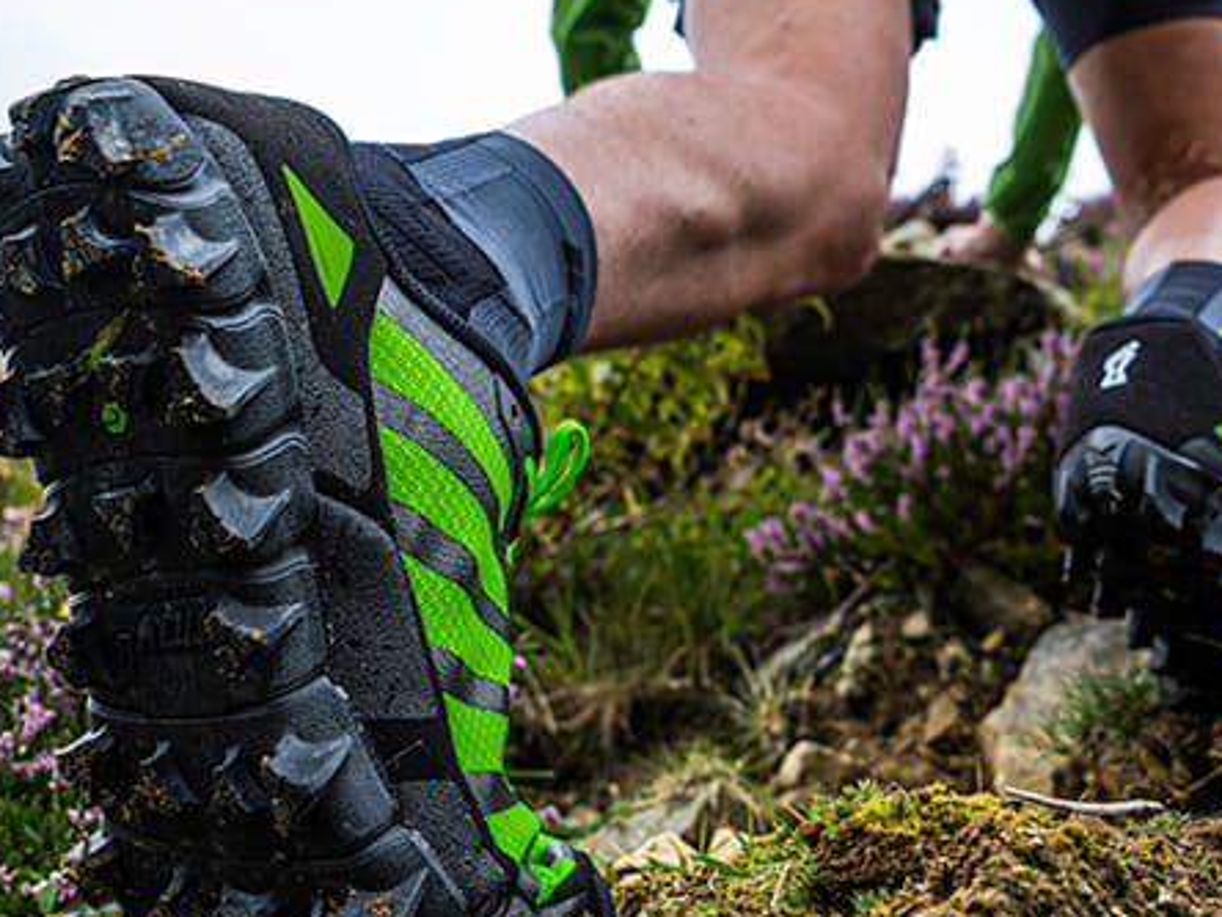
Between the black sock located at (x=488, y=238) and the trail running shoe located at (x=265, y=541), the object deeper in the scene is the black sock.
